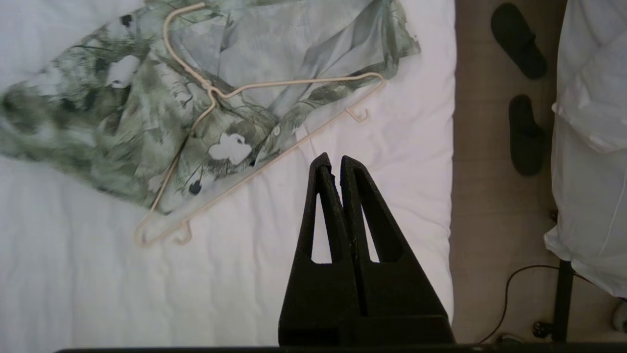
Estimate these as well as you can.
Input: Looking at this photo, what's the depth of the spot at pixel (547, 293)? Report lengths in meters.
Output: About 1.129 m from the camera.
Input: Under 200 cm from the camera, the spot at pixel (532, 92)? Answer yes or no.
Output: Yes.
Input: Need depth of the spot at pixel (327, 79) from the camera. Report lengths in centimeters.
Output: It's 42.1 cm away.
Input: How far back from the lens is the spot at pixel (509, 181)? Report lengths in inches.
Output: Approximately 43.5 in.
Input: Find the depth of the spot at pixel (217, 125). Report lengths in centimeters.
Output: That's 38.1 cm.
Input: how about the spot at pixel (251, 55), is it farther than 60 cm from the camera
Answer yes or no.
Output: No.
